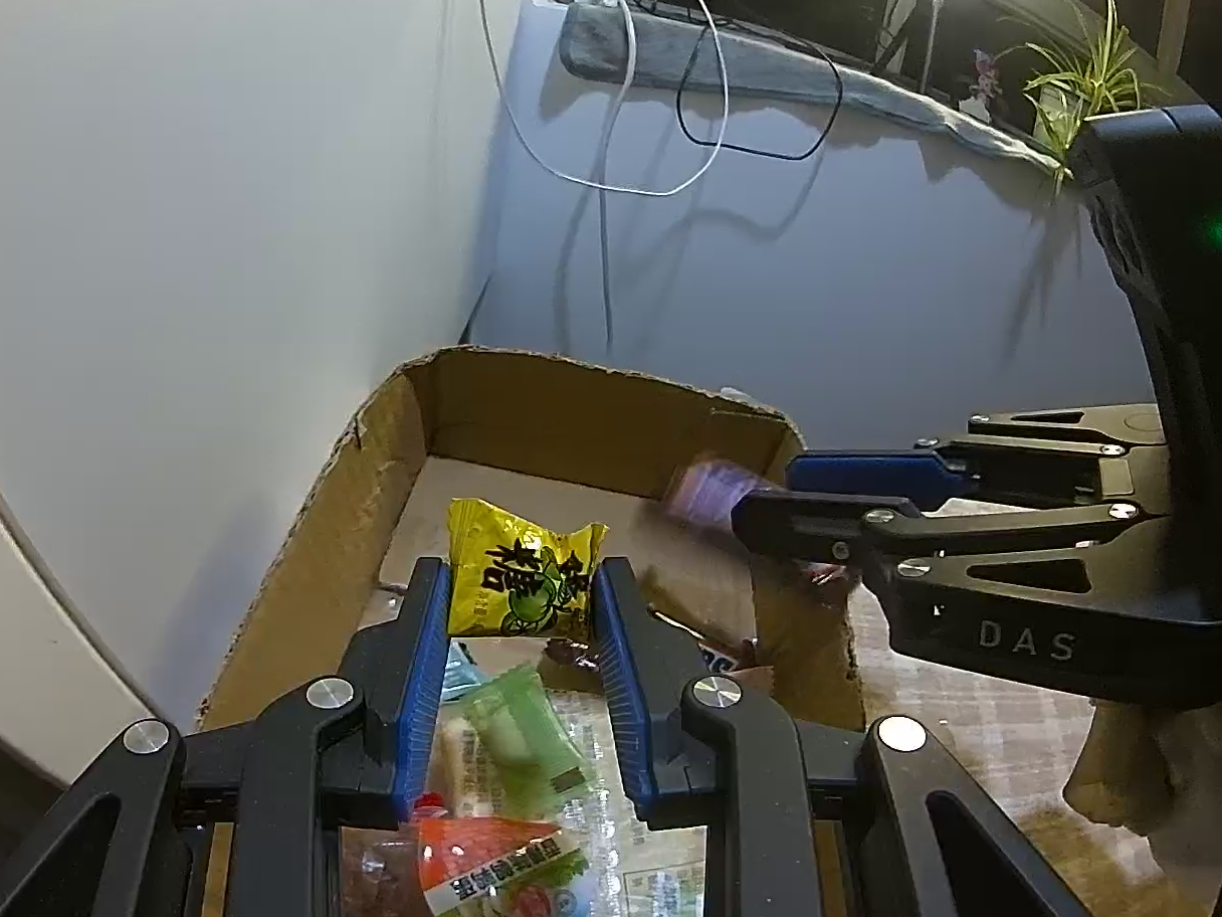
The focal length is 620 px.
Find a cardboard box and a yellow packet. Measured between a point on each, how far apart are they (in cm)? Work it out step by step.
Cardboard box: pixel (598, 431), depth ≈ 27.1 cm
Yellow packet: pixel (521, 576), depth ≈ 11.7 cm
Gap across the image ≈ 4.2 cm
Depth gap = 27.1 - 11.7 = 15.4 cm
Total distance = √(gap across the image² + depth gap²) = √(4.2² + 15.4²) = 16.0 cm
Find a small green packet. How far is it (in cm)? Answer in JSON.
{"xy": [510, 713], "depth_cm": 16.2}
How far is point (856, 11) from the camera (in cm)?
100.9
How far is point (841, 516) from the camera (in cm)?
14.0
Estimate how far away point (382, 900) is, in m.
0.113
